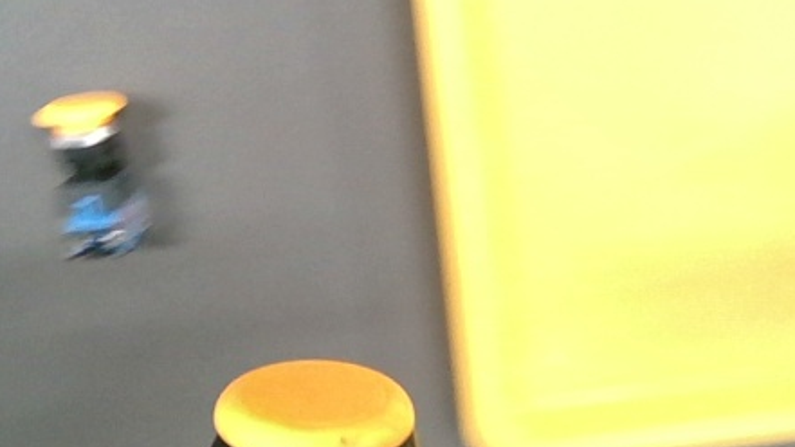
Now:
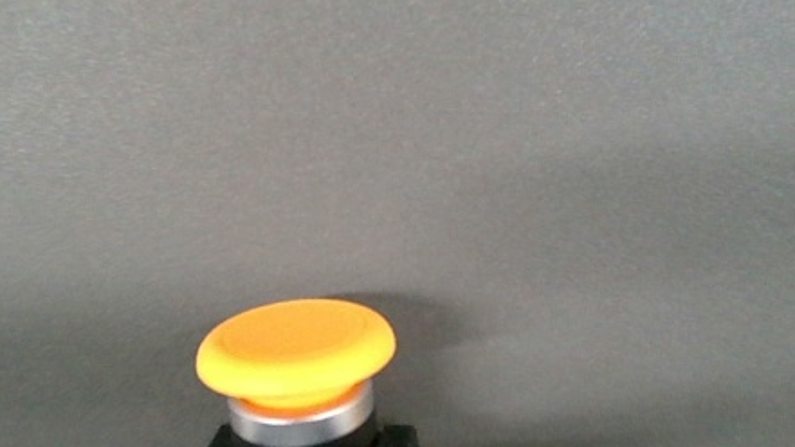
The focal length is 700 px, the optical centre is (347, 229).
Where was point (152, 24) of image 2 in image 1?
out of view
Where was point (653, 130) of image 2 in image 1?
[208, 13]
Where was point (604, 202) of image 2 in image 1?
[189, 46]
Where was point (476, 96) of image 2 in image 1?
out of view
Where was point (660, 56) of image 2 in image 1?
out of view
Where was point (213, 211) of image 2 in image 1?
[10, 44]
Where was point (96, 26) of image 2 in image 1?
out of view
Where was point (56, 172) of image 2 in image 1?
out of view
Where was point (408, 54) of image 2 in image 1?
out of view
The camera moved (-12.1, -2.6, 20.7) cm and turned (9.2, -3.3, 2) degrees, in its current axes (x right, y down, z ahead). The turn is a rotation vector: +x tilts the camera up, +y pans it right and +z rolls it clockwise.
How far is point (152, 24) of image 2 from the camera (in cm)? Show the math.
Same point in image 1: out of view, so can't triangulate
Estimated depth: about 16.1 cm
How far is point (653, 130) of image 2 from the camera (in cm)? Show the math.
Same point in image 1: (208, 13)
Lens distortion: small
Corrected for the turn = (208, 13) rotated by (-9.2, 3.3, -2) degrees = (248, 137)
Parallax in x = 248 - 653 = -405 px
Pixels from centre = 248 - 347 = -99 px
Depth = (focal length * move right - pixels from centre * move ahead) / parallax = (700 * (-12.1) - (-99) * 20.7) / (-405) = (-8470 - (-2049.3)) / (-405) = -6420.7 / (-405) = 15.9 cm
